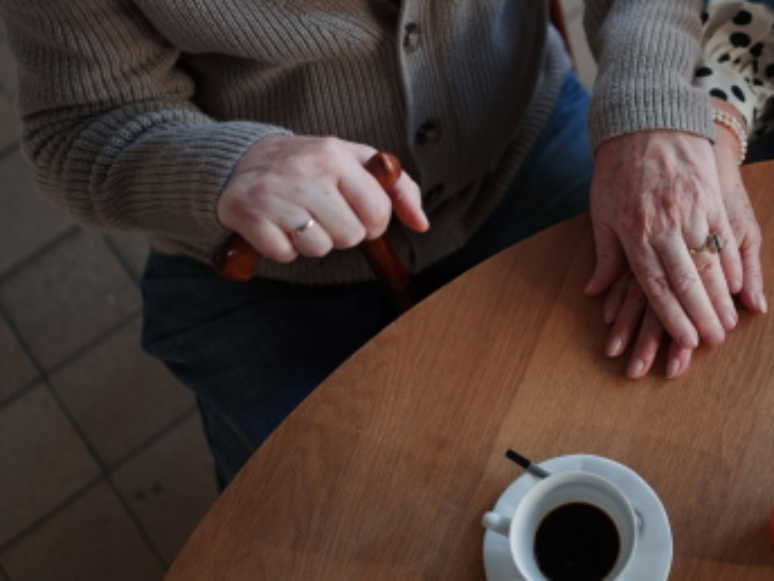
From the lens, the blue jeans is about 155 centimeters away.
